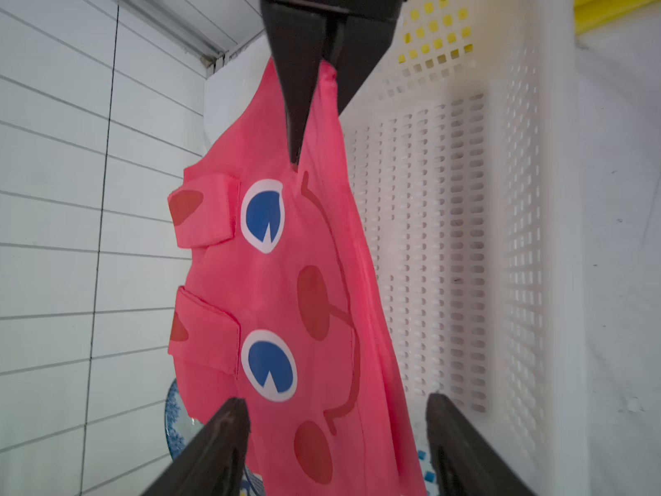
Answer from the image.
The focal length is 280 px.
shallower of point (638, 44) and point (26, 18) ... point (638, 44)
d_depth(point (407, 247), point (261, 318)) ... 3.4 inches
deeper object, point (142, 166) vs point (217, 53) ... point (217, 53)
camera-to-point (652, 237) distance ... 7.1 inches
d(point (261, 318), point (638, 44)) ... 12.1 inches
